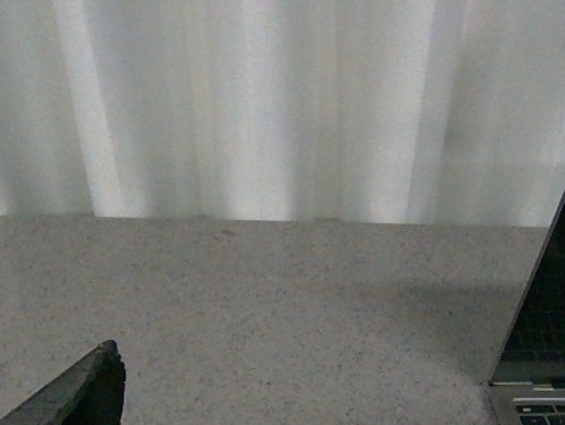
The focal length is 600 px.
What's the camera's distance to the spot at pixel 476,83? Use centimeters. I'd say 55.8 cm.
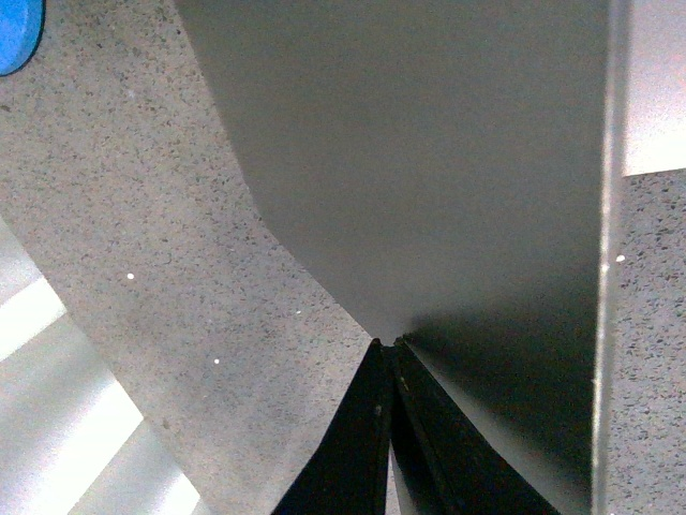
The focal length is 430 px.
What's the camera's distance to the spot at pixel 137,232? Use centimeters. I'd say 29.9 cm.
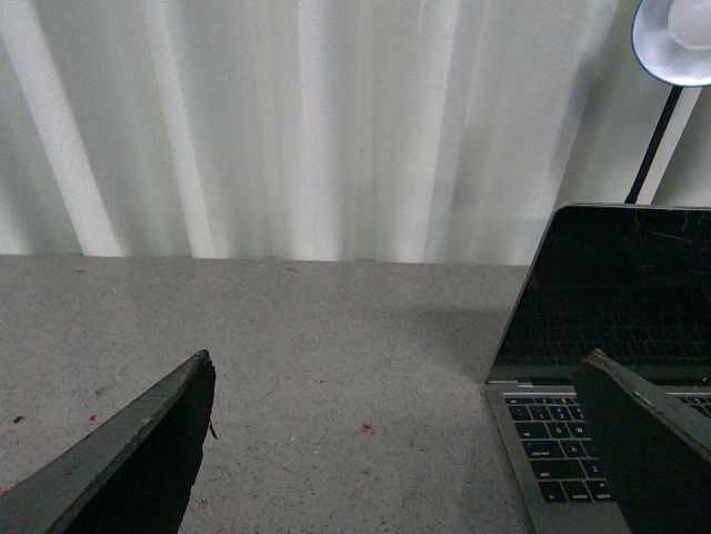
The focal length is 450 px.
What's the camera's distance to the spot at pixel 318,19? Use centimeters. I'd say 46.3 cm.
